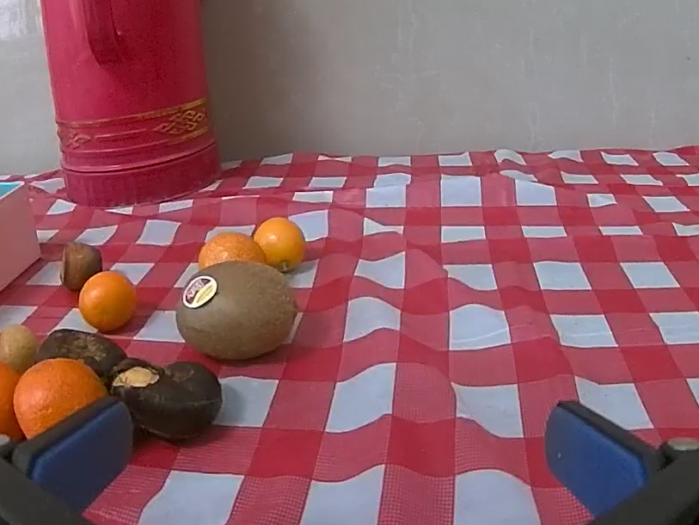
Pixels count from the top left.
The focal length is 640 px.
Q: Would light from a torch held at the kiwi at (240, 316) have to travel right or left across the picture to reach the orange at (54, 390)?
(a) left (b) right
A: (a)
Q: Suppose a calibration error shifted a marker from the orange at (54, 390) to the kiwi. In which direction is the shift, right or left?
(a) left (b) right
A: (b)
